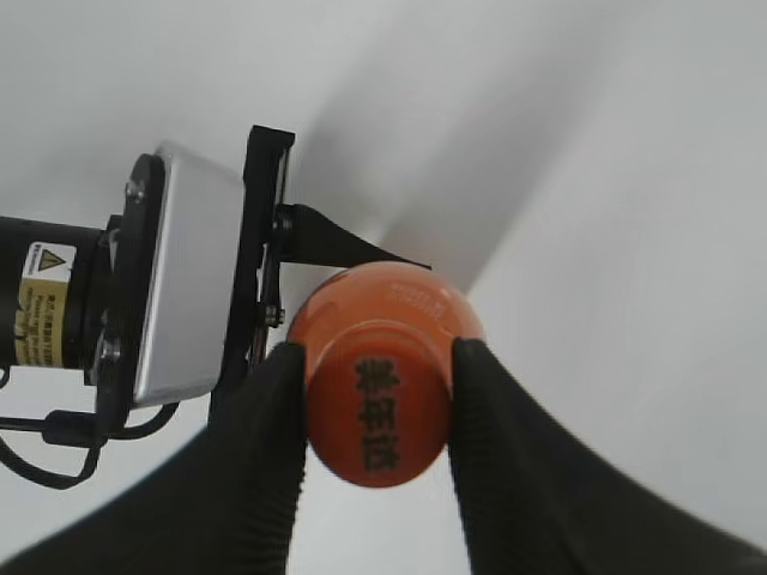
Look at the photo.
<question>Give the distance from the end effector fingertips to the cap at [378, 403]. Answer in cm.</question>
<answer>About 0.8 cm.</answer>
